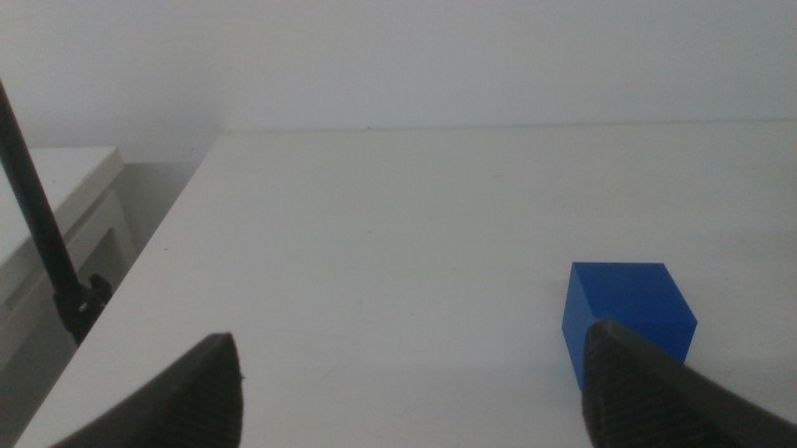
1. distance camera the black rod at (x=18, y=162)
Roughly is fine. Use a full sentence.
The black rod at (x=18, y=162) lies at roughly 0.40m from the camera.
2. Which direction and how far sideways to align the fingertips with the blue cube at (x=627, y=293)? Roughly is fine. Use a full sentence.
Laterally, the blue cube at (x=627, y=293) lies away from the gripper tips by 0.12m to the right.
3. Left of the end effector or right of it, where's the black rod at (x=18, y=162)? Use a full sentence.
For alignment with the black rod at (x=18, y=162), the direction of travel is left.
4. How far does the arm still need to advance before the fingertips are even with the blue cube at (x=627, y=293)? Roughly is fine. Use a full sentence.
The blue cube at (x=627, y=293) lies ahead of the gripper tips, along the gripper axis, by 0.17m.
